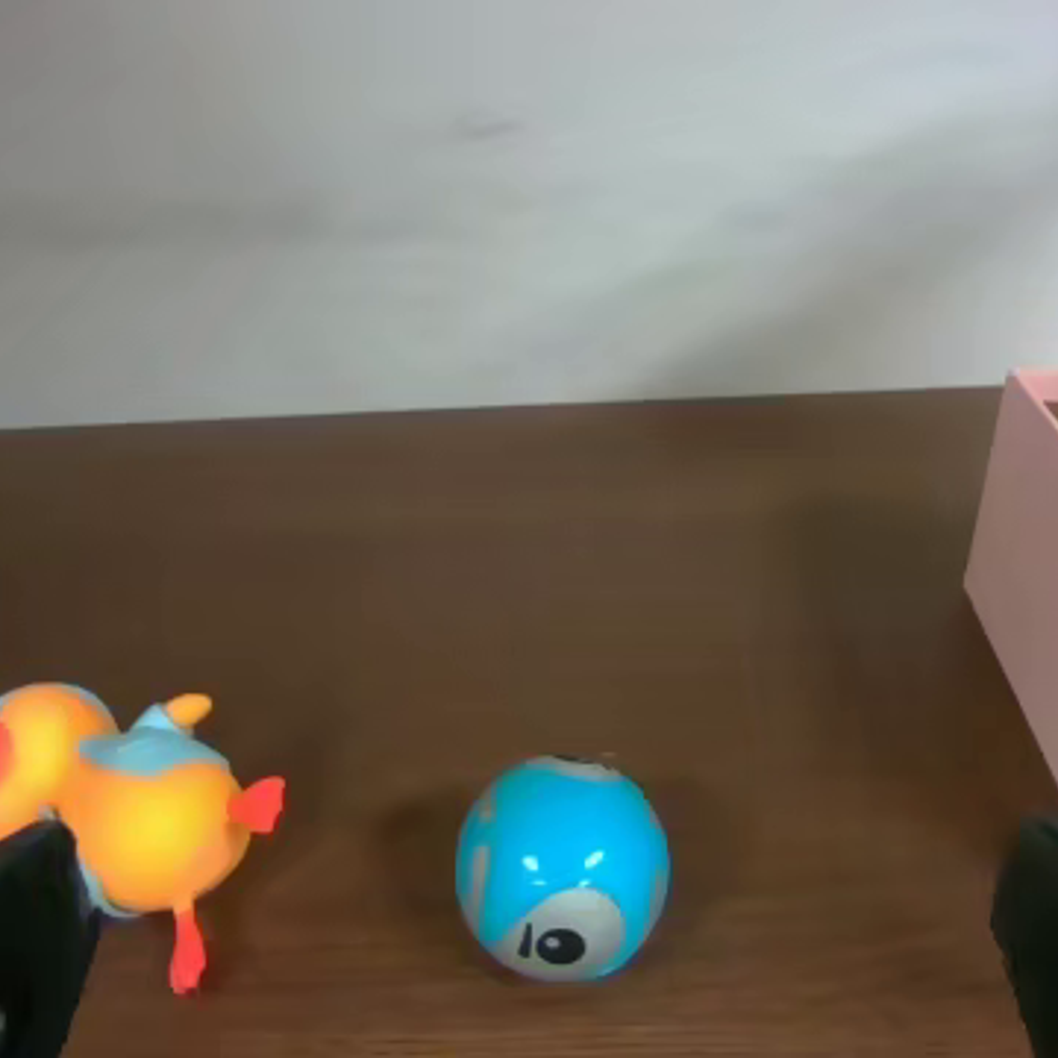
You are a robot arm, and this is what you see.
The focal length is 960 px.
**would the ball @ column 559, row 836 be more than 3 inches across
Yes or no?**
No.

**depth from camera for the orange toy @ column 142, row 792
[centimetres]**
27.3 centimetres.

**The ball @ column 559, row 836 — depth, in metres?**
0.244 metres.

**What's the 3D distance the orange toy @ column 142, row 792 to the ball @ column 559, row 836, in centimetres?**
12.3 centimetres.

